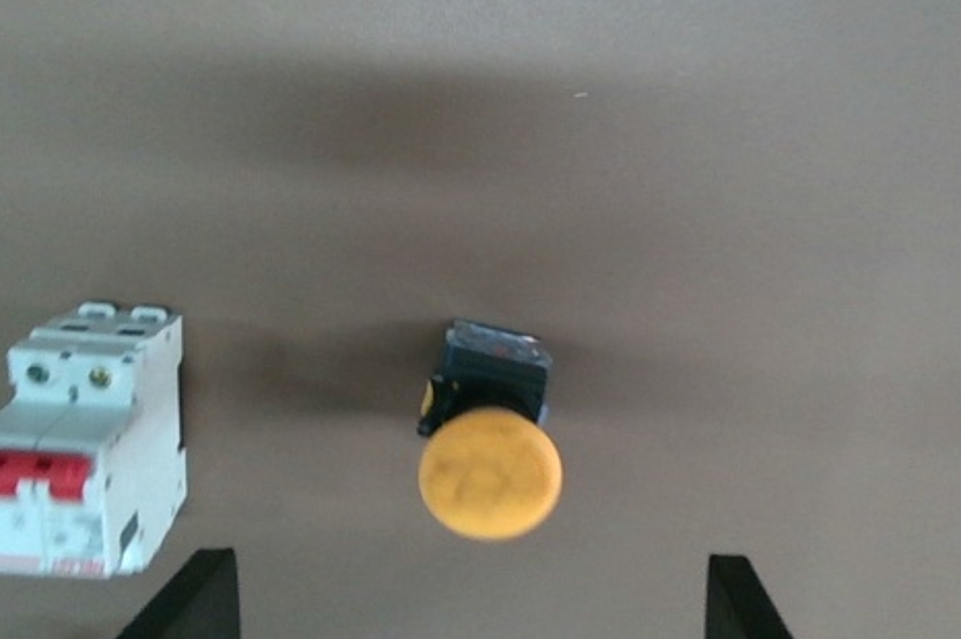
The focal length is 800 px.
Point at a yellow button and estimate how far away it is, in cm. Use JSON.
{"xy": [489, 473], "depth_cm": 21.6}
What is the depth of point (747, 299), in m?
0.29
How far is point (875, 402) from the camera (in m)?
0.30
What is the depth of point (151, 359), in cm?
24.8
